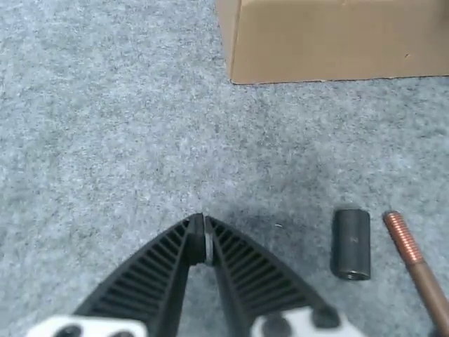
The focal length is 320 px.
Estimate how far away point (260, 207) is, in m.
0.18
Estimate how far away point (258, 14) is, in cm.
17.2
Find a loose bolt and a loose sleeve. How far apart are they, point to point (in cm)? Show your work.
Loose bolt: pixel (418, 263), depth ≈ 16.4 cm
Loose sleeve: pixel (349, 243), depth ≈ 16.1 cm
Difference in the image plane ≈ 3.8 cm
Depth difference = 16.4 - 16.1 = 0.3 cm
Distance = √(difference in the image plane² + depth difference²) = √(3.8² + 0.3²) = 3.8 cm
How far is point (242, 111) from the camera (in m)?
0.21
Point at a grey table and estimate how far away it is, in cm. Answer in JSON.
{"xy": [106, 126], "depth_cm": 20.0}
